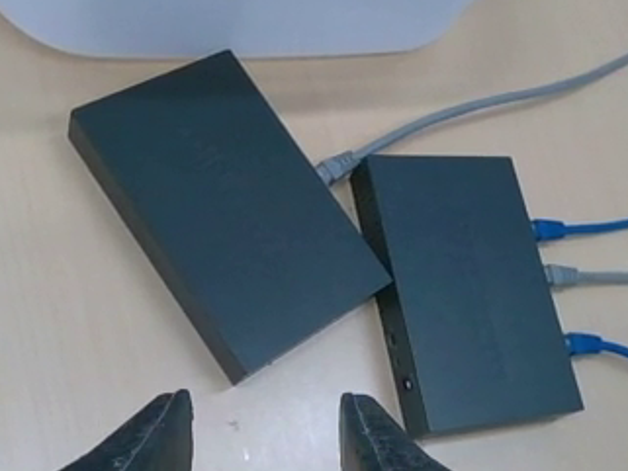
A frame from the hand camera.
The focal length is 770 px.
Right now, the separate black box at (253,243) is 246 millimetres from the gripper tips.
